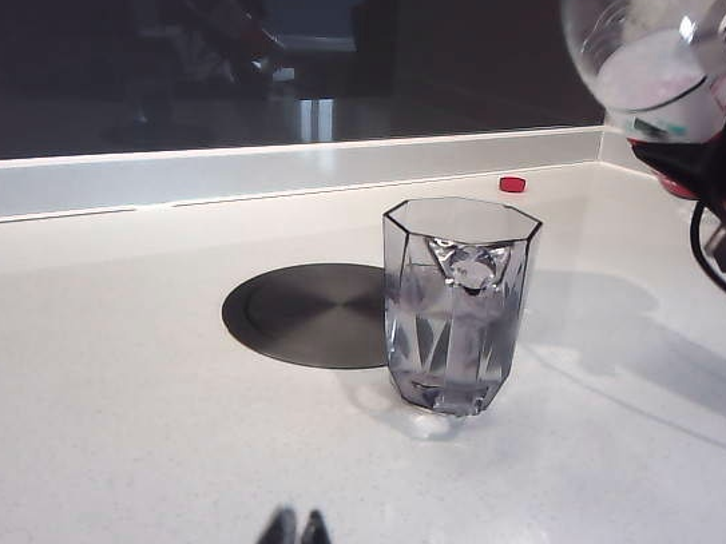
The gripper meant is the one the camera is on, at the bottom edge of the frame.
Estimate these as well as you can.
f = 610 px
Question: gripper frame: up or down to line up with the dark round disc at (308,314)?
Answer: down

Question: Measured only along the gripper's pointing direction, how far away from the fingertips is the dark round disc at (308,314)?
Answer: 0.307 meters

